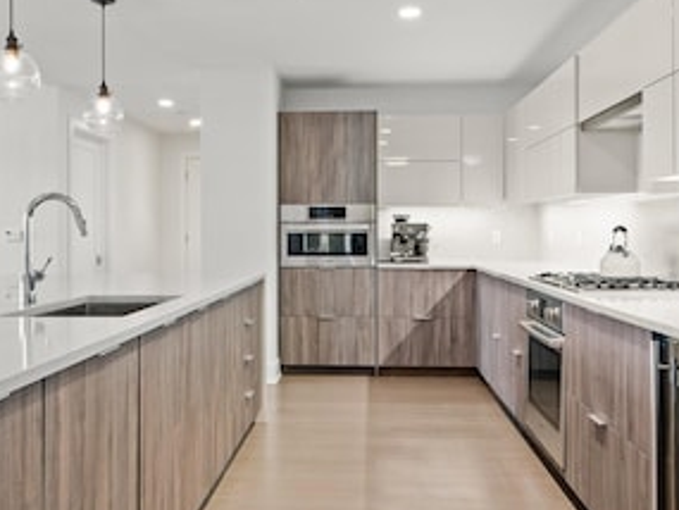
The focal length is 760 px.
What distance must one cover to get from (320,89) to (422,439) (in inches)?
135

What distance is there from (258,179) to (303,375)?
1550 mm

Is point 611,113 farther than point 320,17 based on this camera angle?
No

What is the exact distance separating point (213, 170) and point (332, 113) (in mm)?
1102

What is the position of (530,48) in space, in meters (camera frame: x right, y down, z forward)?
(1.29, -1.40, 5.14)

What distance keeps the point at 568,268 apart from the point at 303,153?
2218 mm

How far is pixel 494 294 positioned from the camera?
4962mm

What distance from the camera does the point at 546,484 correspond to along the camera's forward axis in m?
3.32

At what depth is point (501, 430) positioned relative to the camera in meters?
4.22

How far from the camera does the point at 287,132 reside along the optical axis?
19.8 ft

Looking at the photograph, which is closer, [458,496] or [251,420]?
[458,496]

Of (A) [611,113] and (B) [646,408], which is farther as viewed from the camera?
(A) [611,113]

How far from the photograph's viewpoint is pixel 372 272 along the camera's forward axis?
5.90 metres

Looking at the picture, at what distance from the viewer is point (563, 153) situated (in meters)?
4.20

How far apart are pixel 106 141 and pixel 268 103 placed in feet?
9.77

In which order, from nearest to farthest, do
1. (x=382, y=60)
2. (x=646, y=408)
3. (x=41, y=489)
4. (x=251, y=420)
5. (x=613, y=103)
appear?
1. (x=41, y=489)
2. (x=646, y=408)
3. (x=613, y=103)
4. (x=251, y=420)
5. (x=382, y=60)

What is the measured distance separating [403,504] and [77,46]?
387cm

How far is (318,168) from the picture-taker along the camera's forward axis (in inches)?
238

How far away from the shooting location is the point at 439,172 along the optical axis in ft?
20.0

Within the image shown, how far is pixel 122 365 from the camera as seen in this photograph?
1.93 meters

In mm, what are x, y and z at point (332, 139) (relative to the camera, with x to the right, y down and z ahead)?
(-58, -926, 6038)

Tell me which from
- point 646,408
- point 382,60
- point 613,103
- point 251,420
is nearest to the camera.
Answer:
point 646,408

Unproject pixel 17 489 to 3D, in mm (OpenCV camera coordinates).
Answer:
(-560, 408, 1321)
